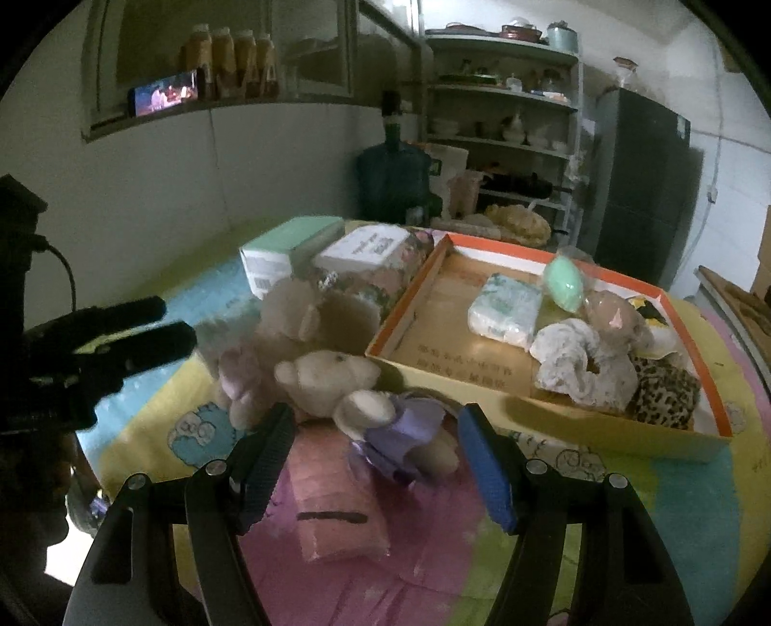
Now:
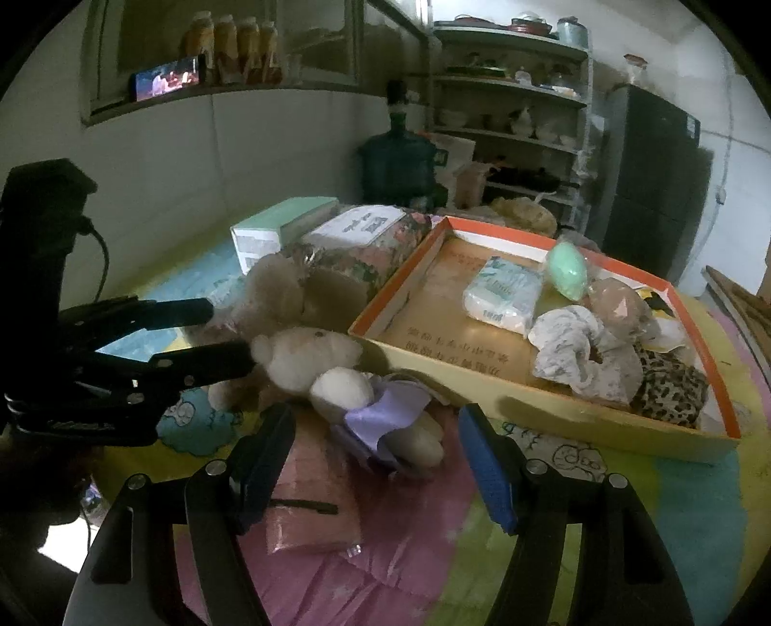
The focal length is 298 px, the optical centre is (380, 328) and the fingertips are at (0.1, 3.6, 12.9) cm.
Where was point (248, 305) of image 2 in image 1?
[268, 329]
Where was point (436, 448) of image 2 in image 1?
[451, 457]
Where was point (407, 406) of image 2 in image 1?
[428, 422]
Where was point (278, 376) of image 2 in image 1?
[302, 399]
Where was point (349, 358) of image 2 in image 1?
[369, 380]
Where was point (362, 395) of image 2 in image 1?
[385, 414]
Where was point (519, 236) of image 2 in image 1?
[517, 250]
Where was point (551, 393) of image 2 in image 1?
[552, 404]
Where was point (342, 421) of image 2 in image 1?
[366, 438]
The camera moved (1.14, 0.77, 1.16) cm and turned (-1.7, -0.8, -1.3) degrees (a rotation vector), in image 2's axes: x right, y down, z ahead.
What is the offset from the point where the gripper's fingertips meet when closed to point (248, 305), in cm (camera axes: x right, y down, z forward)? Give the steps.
Match in image 1: (268, 329)
Lens distortion: too large to triangulate
Estimated depth ≈ 17.0 cm
Right of the camera ≈ -8.1 cm
Down from the camera ≈ -1.5 cm
Offset = (right, down, depth) − fingertips = (-8.1, -1.5, 17.0) − (0.1, 3.6, 12.9) = (-8.2, -5.1, 4.1) cm
Would the fingertips close on that exact spot? no
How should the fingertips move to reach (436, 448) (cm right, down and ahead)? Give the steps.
Match in image 1: (451, 457)
Lens distortion: too large to triangulate
Estimated depth ≈ 12.3 cm
Right of the camera ≈ 2.5 cm
Down from the camera ≈ 5.3 cm
Offset = (right, down, depth) − fingertips = (2.5, 5.3, 12.3) − (0.1, 3.6, 12.9) = (2.4, 1.7, -0.6) cm
Would the fingertips close on that exact spot? maybe
